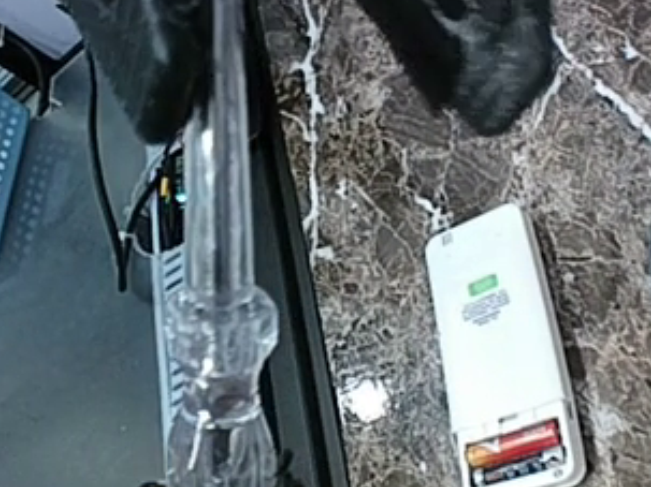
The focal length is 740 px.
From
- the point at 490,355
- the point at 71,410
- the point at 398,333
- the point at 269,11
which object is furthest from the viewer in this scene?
the point at 269,11

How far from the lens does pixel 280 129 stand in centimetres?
50.2

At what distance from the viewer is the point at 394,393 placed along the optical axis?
0.370 metres

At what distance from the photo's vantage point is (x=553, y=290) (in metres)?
0.338

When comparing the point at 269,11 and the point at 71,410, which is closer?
the point at 71,410

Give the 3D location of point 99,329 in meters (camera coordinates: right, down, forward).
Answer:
(-0.168, 0.067, 0.536)

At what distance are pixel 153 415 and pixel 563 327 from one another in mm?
267

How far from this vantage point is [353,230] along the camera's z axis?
42.9 centimetres

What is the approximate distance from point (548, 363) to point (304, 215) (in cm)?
19.8

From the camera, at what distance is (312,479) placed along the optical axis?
0.378 meters

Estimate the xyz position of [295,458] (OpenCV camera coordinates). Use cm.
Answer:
(-1.4, 11.6, 38.9)

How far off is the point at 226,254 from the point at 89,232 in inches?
21.55

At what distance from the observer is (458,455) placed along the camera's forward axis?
1.101 ft

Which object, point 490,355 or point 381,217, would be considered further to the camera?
point 381,217

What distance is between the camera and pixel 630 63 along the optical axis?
1.157ft

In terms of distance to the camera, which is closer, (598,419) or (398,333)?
(598,419)

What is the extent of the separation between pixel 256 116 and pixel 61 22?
14.22 inches

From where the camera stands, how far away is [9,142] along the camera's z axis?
725 millimetres

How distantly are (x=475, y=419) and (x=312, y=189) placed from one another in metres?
0.196

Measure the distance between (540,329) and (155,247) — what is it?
30.6 cm

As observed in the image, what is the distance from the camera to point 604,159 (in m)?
0.345

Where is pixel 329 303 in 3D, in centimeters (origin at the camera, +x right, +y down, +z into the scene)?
(0.3, 3.4, 41.8)

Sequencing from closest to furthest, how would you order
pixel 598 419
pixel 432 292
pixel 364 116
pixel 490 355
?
pixel 598 419 → pixel 490 355 → pixel 432 292 → pixel 364 116
